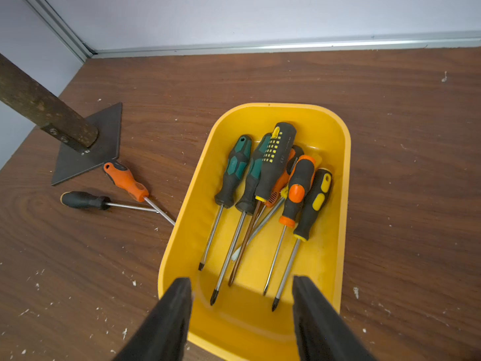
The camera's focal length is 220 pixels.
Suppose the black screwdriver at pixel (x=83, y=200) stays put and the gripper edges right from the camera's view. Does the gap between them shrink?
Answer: no
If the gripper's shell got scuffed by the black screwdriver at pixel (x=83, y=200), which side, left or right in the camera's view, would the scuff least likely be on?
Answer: right
